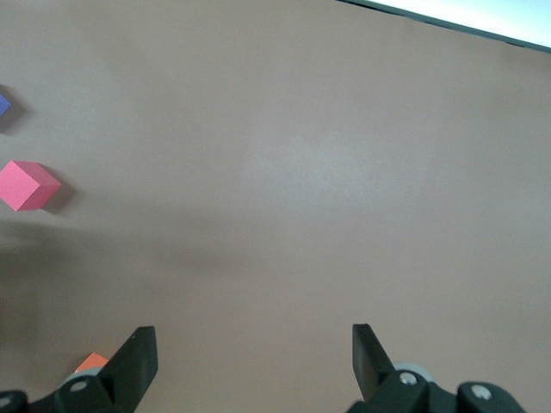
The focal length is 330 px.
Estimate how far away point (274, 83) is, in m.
0.60
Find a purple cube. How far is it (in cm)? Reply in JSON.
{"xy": [3, 107], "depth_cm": 56.9}
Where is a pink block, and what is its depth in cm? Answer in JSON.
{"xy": [27, 185], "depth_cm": 53.9}
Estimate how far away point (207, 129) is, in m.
0.60
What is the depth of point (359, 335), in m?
0.14
